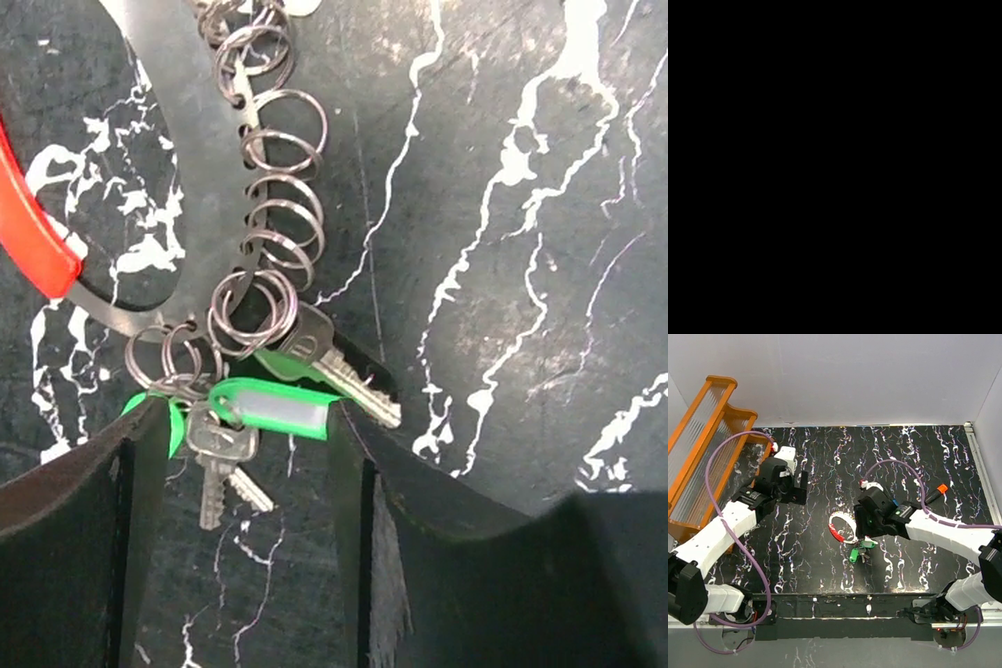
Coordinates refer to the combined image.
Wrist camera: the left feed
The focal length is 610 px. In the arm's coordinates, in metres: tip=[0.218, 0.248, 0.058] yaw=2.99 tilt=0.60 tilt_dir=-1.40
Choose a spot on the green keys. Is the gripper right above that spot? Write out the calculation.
Green keys: at (270, 407)
Where the gripper would land: (276, 360)
Gap right in the image ≈ -0.001 m
Gap up in the image ≈ -0.013 m
Image right, in the arm's axes = (cos(yaw), sin(yaw)) = (cos(2.99), sin(2.99)) = (-0.989, 0.151)
Image up, in the arm's axes = (-sin(yaw), cos(yaw)) = (-0.151, -0.989)
Move = gap right × image right + gap up × image up = -0.001 × (-0.989, 0.151) + (-0.013) × (-0.151, -0.989) = (0.003, 0.013) m
Target = tip + move = (0.218, 0.248) + (0.003, 0.013) = (0.221, 0.261) m
Length of the move = √(0.003² + 0.013²) = 0.013 m
Lined up (within 0.02 m)? 0.013 < 0.02, so yes
